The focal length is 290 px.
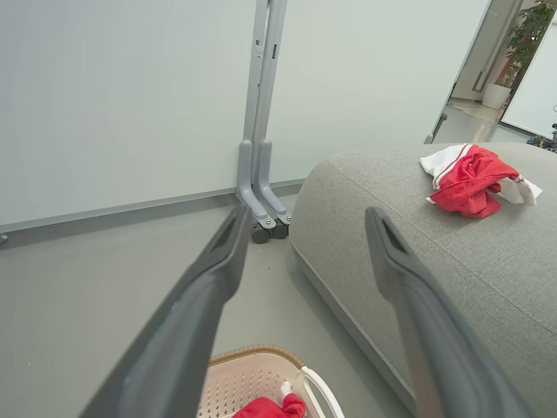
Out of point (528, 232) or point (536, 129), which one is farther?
point (536, 129)

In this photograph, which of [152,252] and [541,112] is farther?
[541,112]

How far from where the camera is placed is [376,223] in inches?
3.77

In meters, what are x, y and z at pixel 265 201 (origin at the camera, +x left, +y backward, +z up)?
(0.040, -0.895, 0.025)

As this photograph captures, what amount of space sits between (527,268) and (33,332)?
808 mm

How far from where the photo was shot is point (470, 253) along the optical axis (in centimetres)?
37.0

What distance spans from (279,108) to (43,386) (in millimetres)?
785

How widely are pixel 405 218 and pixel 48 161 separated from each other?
713 millimetres

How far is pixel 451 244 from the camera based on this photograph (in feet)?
1.27

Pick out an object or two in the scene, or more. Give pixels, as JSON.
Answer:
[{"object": "red garment", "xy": [271, 407]}]

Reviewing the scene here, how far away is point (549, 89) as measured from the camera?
277.6 cm

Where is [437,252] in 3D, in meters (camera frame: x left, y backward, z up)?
(-0.226, -0.389, -0.062)

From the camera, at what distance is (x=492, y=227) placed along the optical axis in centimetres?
40.2

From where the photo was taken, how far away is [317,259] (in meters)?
0.59

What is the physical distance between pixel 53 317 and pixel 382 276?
2.266ft

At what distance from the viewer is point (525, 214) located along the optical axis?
44.1 centimetres

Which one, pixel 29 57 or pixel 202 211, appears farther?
pixel 202 211

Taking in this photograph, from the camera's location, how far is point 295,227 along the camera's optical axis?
65.1 cm
